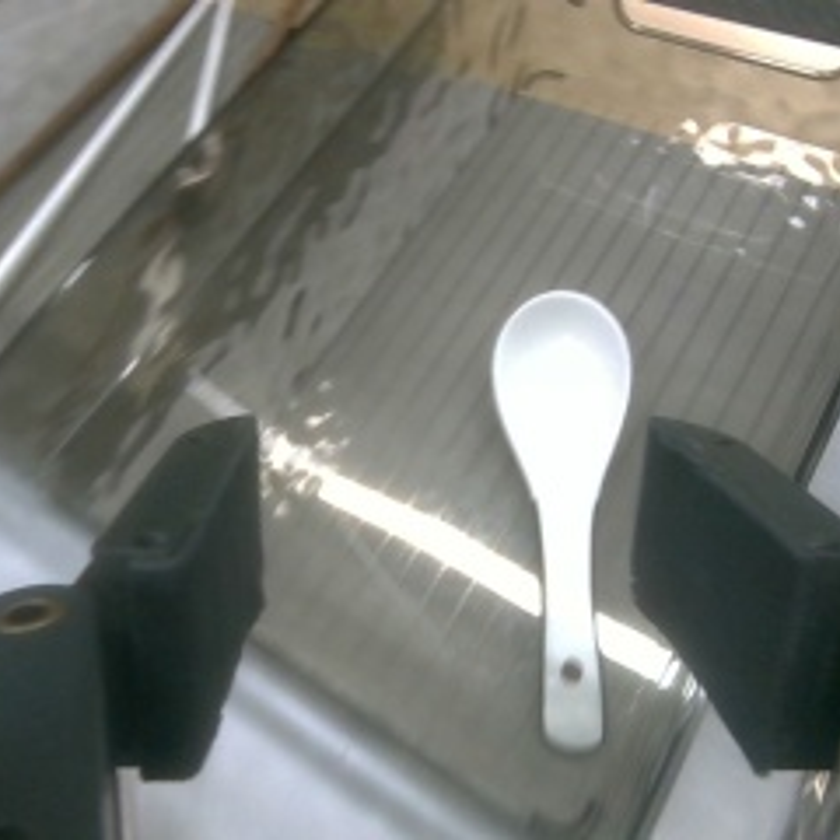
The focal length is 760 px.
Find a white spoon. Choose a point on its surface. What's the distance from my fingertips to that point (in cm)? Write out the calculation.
Where the fingertips would meet: pixel (441, 464), depth ≈ 11.2 cm
White spoon: pixel (565, 362), depth ≈ 24.0 cm
Ahead = object depth - fingertip depth = 24.0 - 11.2 = 12.8 cm
Right of the fingertips ≈ 4.9 cm
Down from the fingertips ≈ -2.5 cm
Total distance = sqrt(ahead^2 + right^2 + down^2) = sqrt(12.8^2 + 4.9^2 + (-2.5)^2) = 13.9 cm
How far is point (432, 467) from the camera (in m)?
0.25
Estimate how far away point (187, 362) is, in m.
0.28
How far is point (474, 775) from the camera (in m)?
0.21
